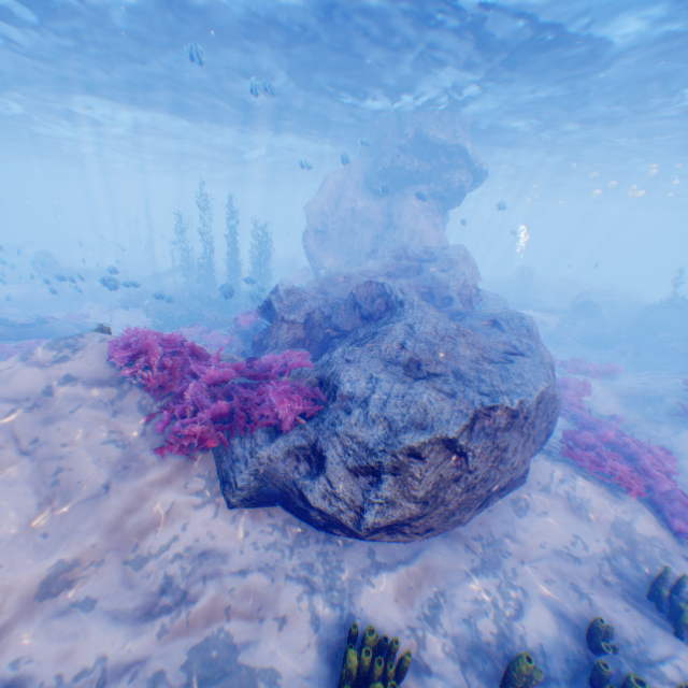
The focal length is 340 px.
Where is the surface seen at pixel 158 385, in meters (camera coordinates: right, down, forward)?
(-3.15, 0.70, 5.85)

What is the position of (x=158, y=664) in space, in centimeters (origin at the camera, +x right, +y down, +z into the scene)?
(-198, 343, 368)

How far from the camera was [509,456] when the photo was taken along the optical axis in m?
5.79

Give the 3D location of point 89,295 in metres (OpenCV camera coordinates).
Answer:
(-21.43, -4.12, 29.00)

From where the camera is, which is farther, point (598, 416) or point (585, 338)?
point (585, 338)

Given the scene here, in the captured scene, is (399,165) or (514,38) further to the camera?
(399,165)

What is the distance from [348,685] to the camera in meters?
3.51

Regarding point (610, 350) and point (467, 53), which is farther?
point (610, 350)

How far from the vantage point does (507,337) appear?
346 inches

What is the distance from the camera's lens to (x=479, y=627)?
16.4ft

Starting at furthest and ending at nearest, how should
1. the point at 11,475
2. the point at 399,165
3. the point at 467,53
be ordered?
1. the point at 399,165
2. the point at 467,53
3. the point at 11,475

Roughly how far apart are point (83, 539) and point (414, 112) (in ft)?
77.5

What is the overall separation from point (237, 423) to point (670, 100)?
25.0 metres

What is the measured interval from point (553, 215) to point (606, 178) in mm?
40941

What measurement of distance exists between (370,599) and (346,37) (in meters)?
17.4

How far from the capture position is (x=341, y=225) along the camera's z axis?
76.0 feet

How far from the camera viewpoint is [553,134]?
74.6 ft

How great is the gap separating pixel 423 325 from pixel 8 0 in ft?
59.6

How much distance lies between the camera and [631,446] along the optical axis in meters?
9.18

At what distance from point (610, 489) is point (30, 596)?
996cm

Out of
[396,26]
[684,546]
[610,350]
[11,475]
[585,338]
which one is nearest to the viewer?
[11,475]

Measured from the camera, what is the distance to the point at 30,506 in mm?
4348

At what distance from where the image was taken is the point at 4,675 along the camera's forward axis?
3258mm
